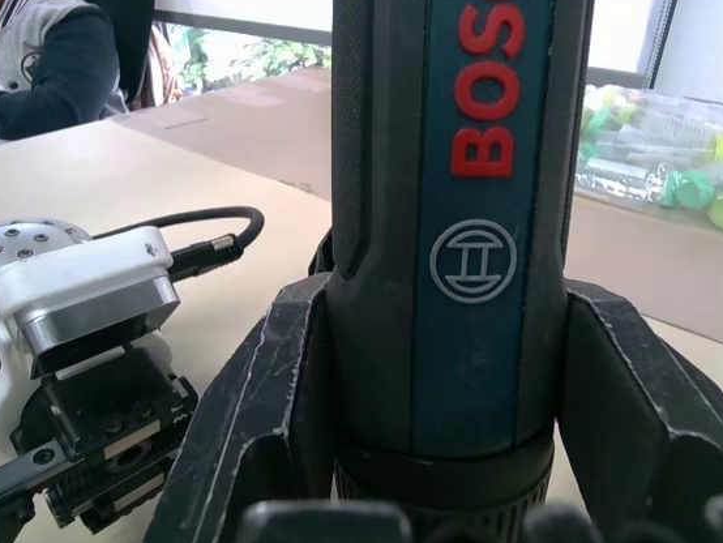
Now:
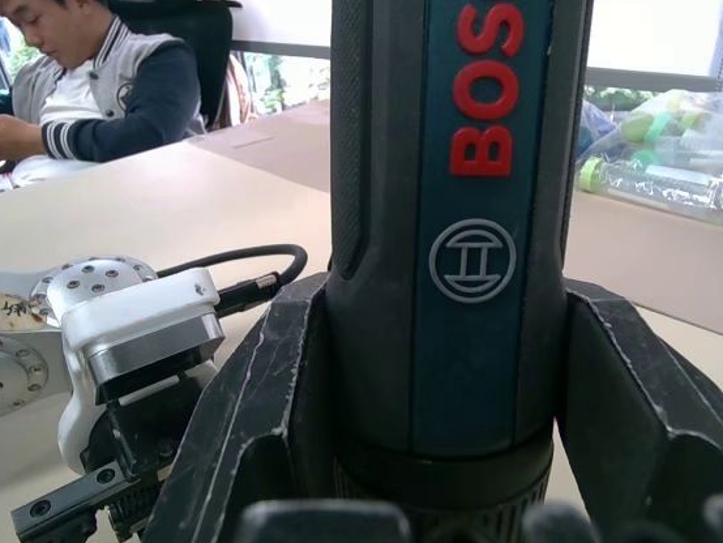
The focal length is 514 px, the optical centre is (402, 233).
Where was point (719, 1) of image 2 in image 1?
[648, 2]
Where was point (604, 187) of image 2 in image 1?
hidden
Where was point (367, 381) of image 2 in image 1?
on the gripper
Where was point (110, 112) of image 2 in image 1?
[13, 84]
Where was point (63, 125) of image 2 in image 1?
out of view
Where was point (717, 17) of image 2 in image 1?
[645, 17]
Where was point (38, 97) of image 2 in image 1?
out of view
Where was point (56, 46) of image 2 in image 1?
out of view
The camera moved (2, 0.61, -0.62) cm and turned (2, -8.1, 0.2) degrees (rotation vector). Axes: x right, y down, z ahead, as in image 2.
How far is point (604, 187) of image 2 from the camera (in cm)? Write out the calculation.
In image 1: hidden, so can't triangulate
Depth: about 46.1 cm
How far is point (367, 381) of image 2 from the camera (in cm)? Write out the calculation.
In image 1: it moves with the camera, so can't triangulate
Depth: about 7.4 cm
